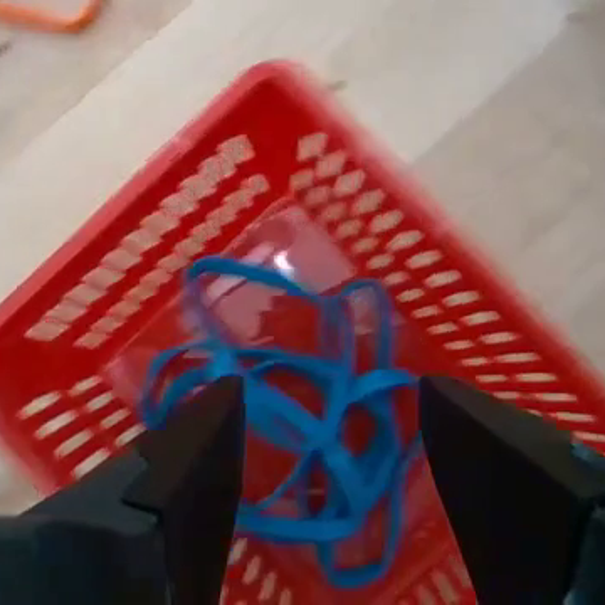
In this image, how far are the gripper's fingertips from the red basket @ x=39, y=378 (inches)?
Approximately 3.4 in.

